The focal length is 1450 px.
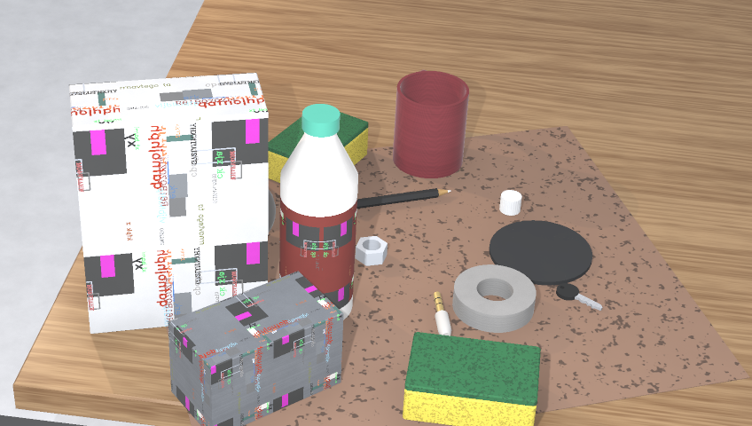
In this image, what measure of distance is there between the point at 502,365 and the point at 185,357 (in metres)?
0.249

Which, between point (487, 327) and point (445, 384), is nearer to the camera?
point (445, 384)

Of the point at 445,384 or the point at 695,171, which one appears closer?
the point at 445,384

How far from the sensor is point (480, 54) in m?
1.644

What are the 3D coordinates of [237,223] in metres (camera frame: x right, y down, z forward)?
(-0.113, 0.008, 1.181)

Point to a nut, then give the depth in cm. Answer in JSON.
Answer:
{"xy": [371, 250], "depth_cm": 130.7}

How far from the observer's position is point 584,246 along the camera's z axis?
1.343 meters

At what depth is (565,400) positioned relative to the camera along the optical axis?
1.175m

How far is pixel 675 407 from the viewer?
117.5 centimetres

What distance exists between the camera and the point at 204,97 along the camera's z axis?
114.2 centimetres

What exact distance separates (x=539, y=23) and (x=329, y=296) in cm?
61.9

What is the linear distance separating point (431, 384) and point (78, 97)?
35.4 centimetres

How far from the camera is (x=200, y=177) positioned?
1149mm

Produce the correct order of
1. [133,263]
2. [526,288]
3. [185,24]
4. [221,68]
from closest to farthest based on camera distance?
[133,263] → [526,288] → [221,68] → [185,24]

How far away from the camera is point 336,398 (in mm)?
1165

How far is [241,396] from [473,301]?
0.237 m

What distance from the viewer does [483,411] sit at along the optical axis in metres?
1.130

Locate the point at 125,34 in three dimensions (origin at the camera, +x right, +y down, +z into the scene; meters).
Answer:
(-0.565, -0.403, 3.278)

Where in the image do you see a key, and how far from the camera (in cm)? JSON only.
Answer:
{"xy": [574, 294], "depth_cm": 128.4}
